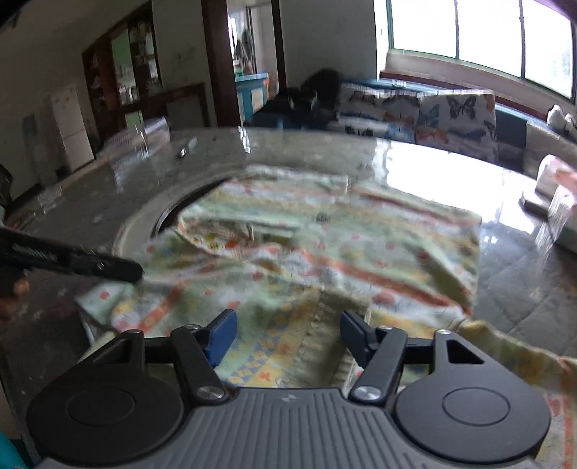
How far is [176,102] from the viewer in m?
2.539

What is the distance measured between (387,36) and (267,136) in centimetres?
244.0

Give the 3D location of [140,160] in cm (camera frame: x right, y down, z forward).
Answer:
(-35.3, -21.3, 53.9)

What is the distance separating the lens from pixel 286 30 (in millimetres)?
1676

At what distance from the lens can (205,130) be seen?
2.250 feet

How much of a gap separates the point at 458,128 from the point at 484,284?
169.8 centimetres

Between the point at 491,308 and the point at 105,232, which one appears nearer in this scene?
the point at 491,308

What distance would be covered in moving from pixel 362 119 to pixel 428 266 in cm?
170.3

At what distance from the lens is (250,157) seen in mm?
456

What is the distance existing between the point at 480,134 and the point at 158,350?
6.342 ft

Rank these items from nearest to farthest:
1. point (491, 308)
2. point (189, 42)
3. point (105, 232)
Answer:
point (491, 308) < point (105, 232) < point (189, 42)

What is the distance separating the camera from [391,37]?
187.5 cm

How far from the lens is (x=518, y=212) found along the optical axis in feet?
0.904

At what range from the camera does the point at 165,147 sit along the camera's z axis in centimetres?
60.1

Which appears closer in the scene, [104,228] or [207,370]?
[207,370]

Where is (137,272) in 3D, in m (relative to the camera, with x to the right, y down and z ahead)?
(-0.121, 0.019, 0.190)

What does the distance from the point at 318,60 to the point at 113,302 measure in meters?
2.239

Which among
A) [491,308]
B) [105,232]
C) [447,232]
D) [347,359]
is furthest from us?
[105,232]

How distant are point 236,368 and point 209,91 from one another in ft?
9.724

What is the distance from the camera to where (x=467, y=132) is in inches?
52.29

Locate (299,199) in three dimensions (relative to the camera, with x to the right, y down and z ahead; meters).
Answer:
(0.013, -0.061, 0.322)

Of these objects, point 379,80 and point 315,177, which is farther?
point 379,80

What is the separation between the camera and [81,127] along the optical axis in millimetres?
3013
